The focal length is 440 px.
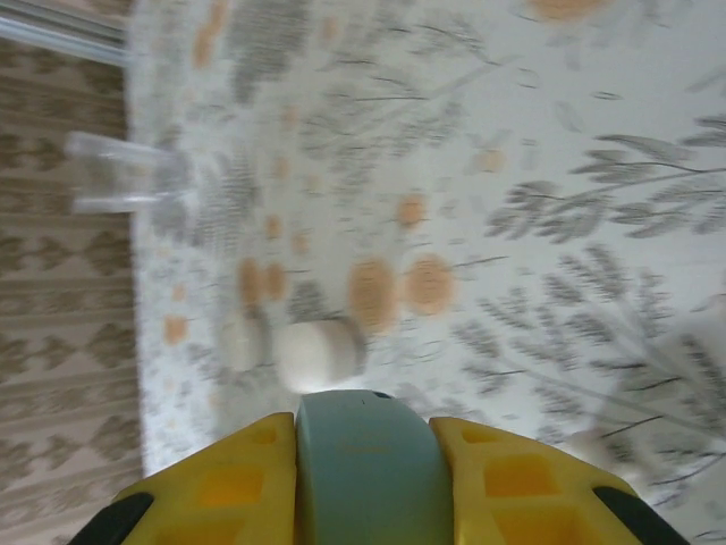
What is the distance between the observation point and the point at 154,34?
20.73 inches

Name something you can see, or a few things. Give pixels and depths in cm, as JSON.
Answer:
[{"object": "white rounded case", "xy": [319, 353], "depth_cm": 24.0}]

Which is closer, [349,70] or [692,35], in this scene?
[692,35]

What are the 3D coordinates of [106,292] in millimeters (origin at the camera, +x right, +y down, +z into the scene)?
(-399, 31, 673)

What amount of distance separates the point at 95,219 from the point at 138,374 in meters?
0.248

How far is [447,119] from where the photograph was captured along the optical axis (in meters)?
0.202

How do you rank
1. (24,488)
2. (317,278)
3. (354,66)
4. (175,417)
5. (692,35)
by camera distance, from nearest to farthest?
(692,35) → (354,66) → (317,278) → (175,417) → (24,488)

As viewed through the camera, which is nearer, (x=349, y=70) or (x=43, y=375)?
(x=349, y=70)

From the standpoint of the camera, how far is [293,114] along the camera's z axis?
0.300 metres

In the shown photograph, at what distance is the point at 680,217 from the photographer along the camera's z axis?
0.135 meters

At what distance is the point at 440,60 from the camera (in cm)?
20.3

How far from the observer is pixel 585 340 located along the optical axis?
0.518 feet

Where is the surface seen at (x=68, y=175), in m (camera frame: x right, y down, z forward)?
(-0.441, -0.143, 0.650)

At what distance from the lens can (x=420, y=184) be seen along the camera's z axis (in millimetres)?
216

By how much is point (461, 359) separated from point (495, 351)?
0.019m

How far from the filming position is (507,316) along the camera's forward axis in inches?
7.16

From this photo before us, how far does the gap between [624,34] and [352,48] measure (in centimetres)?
14.9

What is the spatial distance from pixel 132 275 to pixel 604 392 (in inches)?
27.94
